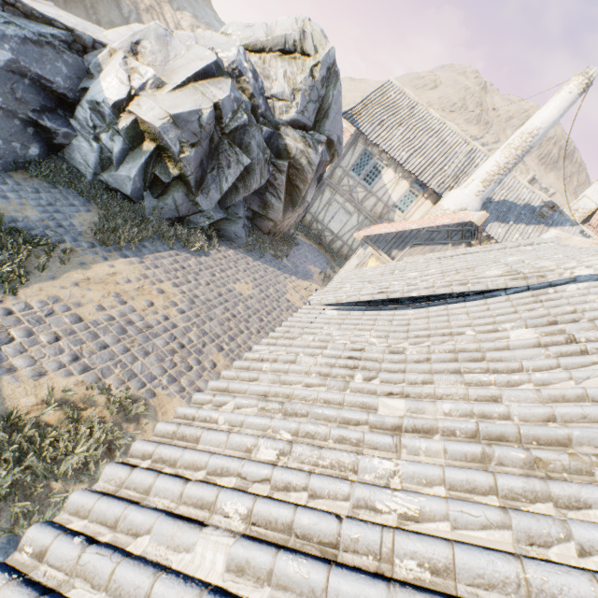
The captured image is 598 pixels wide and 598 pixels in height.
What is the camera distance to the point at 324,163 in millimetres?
13602

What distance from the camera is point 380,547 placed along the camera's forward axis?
110 cm

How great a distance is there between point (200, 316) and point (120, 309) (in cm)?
178

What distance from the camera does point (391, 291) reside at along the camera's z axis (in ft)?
13.4

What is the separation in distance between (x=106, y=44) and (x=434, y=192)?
13.7 m

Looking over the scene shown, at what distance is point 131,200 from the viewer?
8.87 meters

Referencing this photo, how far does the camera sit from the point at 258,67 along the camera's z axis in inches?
428

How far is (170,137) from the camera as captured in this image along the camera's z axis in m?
8.59

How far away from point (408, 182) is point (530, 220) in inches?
248

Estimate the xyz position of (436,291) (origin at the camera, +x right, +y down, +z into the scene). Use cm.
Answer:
(178, -9, 386)

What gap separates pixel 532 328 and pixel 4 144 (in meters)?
10.4

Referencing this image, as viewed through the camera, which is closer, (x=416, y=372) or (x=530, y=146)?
(x=416, y=372)

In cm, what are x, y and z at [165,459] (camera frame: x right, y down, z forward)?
(-77, 93, 173)

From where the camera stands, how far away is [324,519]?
3.97ft

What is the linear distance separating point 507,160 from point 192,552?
16230mm

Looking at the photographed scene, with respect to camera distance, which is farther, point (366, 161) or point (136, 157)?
point (366, 161)

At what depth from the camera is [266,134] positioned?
10969 mm

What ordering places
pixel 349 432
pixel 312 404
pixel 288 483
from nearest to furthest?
pixel 288 483 → pixel 349 432 → pixel 312 404

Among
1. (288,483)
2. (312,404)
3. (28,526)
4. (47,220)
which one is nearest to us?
(288,483)

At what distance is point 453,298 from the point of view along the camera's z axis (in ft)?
12.4

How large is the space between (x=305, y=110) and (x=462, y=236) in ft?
24.3

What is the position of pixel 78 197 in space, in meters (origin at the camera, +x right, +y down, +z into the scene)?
(-5.83, -2.68, 7.92)

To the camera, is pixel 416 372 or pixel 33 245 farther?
pixel 33 245
